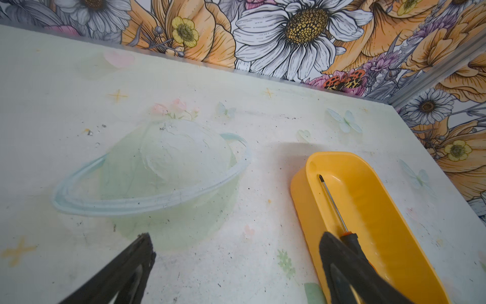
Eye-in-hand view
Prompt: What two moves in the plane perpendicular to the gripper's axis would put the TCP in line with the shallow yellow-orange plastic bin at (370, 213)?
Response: Move 24.2 centimetres to the right and 15.4 centimetres down.

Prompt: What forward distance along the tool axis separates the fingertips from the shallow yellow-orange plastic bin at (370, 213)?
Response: About 16.5 centimetres.

